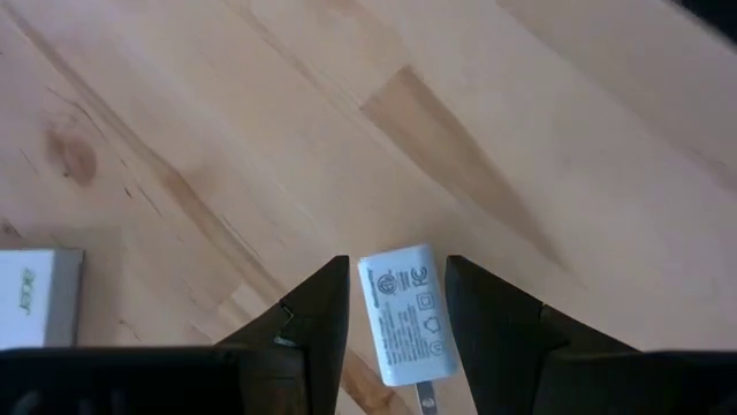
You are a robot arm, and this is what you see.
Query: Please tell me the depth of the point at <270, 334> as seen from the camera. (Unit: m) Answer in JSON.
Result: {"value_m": 0.061}
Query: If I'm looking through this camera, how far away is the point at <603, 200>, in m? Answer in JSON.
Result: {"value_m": 0.162}
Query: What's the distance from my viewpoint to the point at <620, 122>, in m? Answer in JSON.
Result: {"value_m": 0.165}
